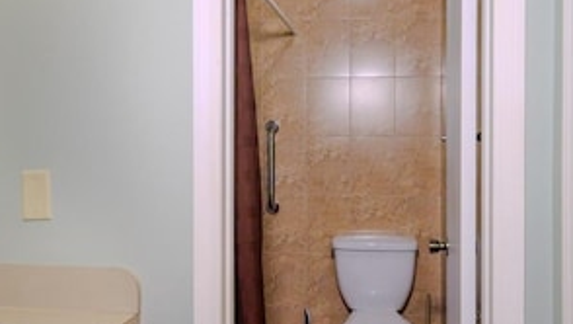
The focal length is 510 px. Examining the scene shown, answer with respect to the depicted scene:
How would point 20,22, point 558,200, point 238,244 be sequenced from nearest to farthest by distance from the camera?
point 558,200
point 20,22
point 238,244

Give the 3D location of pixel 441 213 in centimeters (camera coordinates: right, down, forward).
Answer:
(82, 27, 264)

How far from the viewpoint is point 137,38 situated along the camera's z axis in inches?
47.1

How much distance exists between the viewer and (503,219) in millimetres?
1037

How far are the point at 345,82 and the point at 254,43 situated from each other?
540mm

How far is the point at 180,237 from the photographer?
1185mm

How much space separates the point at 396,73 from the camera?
8.68ft

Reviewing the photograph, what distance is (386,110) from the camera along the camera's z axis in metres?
2.66

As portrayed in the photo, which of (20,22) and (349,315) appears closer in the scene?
(20,22)

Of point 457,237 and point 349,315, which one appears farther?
point 349,315

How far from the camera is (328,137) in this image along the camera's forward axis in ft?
8.91

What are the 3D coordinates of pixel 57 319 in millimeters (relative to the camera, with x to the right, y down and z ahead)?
(-508, 350, 1169)

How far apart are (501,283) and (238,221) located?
788 mm

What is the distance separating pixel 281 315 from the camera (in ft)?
9.09

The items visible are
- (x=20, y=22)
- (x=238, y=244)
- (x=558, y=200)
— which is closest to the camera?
(x=558, y=200)

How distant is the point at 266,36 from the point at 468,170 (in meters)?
1.80

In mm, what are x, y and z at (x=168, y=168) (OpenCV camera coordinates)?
(-268, 16, 1188)

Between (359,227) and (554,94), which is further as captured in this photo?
(359,227)

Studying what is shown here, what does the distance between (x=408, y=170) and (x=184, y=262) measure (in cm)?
172

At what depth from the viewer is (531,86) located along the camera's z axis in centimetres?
104

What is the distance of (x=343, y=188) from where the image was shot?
2712 millimetres

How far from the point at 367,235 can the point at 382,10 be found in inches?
46.3

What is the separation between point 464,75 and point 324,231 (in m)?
1.65
